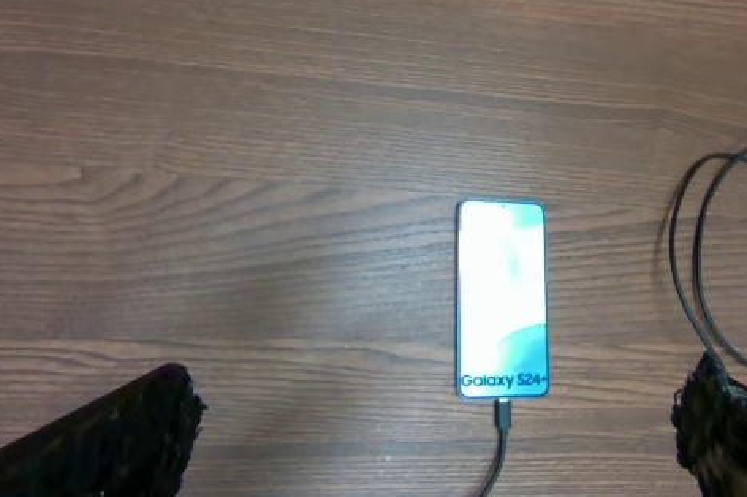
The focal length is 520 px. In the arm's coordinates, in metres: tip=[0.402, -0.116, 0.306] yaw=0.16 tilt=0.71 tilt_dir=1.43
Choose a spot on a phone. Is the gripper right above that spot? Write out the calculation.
Phone: pixel (500, 227)
Where the gripper would land: (346, 340)
Offset right in the picture ~ 0.120 m
Offset up in the picture ~ 0.091 m
Picture right, in the arm's axes = (cos(yaw), sin(yaw)) = (cos(0.16), sin(0.16)) = (0.987, 0.159)
Picture up, in the arm's axes = (-sin(yaw), cos(yaw)) = (-0.159, 0.987)
Move = offset right * picture right + offset up * picture up = 0.120 * (0.987, 0.159) + 0.091 * (-0.159, 0.987) = (0.104, 0.109) m
Target = tip + move = (0.402, -0.116) + (0.104, 0.109) = (0.506, -0.007) m
Distance to move = sqrt(0.104**2 + 0.109**2) = 0.151 m
Lined up (within 0.02 m)? 0.151 >= 0.02, so no
